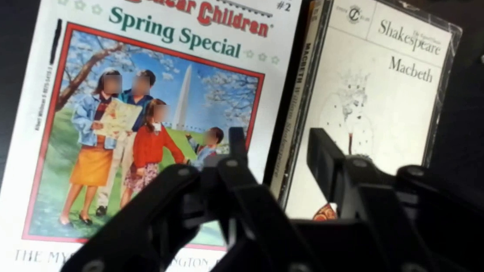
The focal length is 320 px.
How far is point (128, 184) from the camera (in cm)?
17.1
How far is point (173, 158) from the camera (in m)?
0.178
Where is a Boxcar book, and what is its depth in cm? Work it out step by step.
Pixel: (160, 54)
Endpoints: (20, 97), (268, 150)
Span in pixels = sqrt((268 - 20)^2 + (150 - 97)^2) = 254 px
Real span: about 13.6 cm
Distance = focal length * real span / span in pixels = 320 * 13.6 / 254 = 17.1 cm
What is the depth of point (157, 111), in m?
0.174
